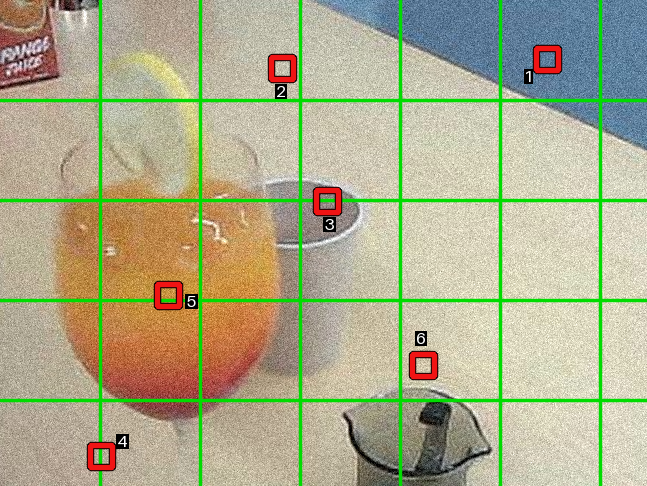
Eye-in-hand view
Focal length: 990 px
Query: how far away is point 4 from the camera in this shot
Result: around 51.6 centimetres
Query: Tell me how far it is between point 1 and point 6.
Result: around 187.3 centimetres
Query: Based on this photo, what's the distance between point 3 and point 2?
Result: around 43.4 centimetres
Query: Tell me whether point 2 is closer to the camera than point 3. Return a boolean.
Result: false
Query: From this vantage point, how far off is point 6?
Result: around 57.9 centimetres
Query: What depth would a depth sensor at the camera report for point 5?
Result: around 34.1 centimetres
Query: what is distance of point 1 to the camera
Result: around 231.9 centimetres
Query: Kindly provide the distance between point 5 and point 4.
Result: around 20.5 centimetres
